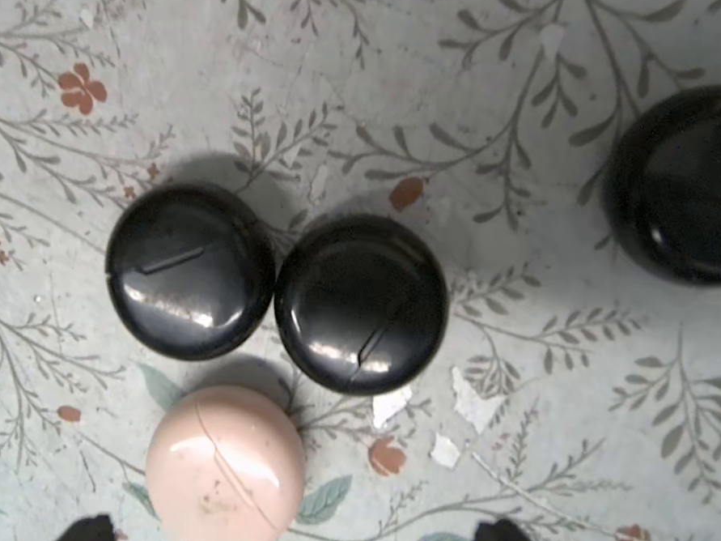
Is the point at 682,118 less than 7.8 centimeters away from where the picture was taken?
no

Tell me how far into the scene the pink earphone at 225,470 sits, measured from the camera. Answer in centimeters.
16.0

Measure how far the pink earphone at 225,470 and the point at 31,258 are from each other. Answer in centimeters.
8.8

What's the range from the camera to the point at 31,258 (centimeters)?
16.5

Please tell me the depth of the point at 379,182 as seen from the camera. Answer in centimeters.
16.4

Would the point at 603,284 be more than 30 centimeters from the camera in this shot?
no

